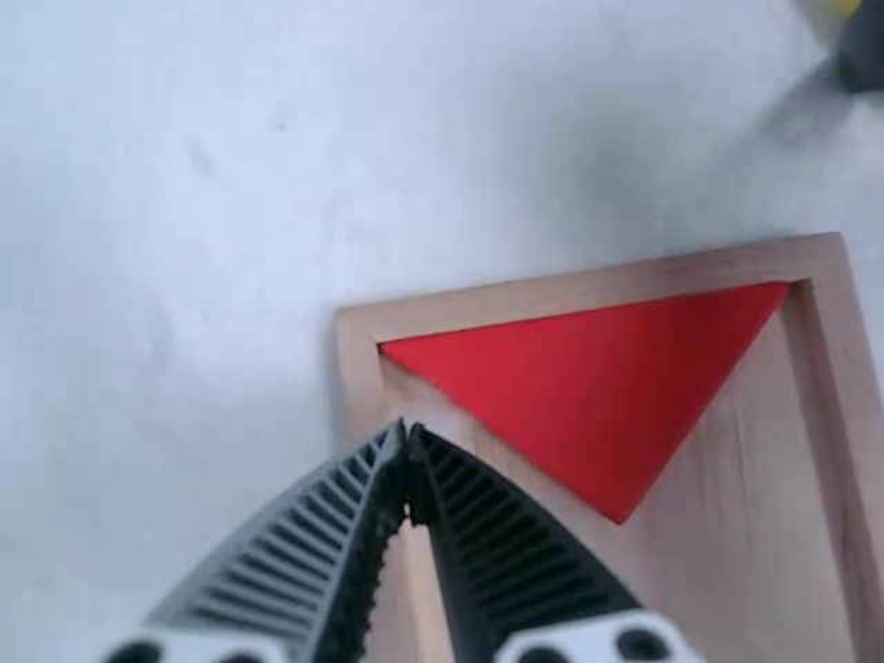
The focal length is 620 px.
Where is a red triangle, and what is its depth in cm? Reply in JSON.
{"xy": [597, 386], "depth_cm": 14.6}
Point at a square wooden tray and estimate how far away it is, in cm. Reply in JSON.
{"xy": [542, 289], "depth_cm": 14.9}
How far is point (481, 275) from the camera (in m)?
0.16
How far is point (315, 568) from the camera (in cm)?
8.7
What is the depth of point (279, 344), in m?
0.16
